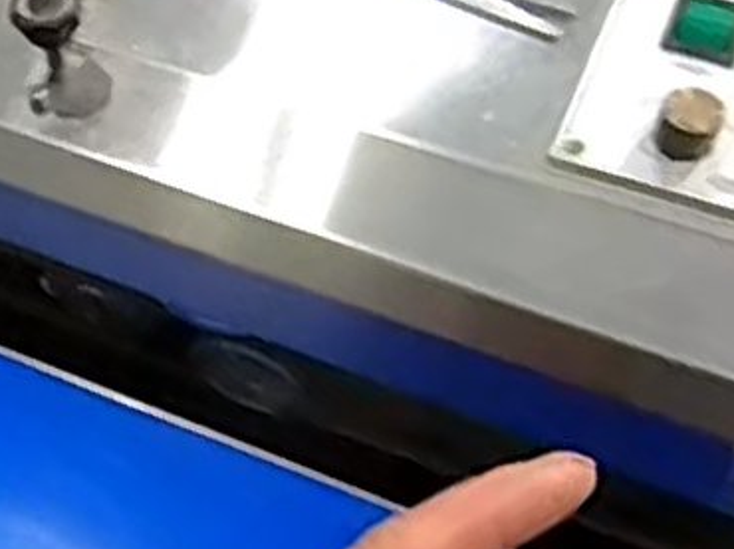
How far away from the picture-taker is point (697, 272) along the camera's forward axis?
43.6 cm

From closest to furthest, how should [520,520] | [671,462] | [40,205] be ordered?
[520,520], [671,462], [40,205]

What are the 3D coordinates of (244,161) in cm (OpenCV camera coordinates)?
(-4.4, -4.1, 46.6)

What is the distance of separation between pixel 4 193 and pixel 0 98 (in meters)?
0.036

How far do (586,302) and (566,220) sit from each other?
0.029m

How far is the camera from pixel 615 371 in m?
0.439

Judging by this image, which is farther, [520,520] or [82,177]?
[82,177]

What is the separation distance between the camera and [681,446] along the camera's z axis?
431mm

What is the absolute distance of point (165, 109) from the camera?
18.34 inches

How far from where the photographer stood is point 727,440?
1.384ft

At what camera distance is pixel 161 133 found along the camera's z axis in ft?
1.515

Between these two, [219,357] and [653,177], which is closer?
[653,177]

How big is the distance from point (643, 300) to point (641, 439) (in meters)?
0.045

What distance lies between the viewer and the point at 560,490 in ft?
0.824

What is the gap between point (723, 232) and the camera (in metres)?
0.439

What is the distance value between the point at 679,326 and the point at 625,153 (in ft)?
0.198

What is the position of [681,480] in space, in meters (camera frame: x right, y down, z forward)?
(0.099, 0.066, 0.432)

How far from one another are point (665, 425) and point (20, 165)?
0.242 metres

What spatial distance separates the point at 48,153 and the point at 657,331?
0.721 ft

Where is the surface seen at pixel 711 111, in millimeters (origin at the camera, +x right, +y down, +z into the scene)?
(111, -53, 442)

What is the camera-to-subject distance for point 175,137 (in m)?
0.462

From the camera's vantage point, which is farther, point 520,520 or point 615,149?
point 615,149

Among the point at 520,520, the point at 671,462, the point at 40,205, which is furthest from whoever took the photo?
the point at 40,205
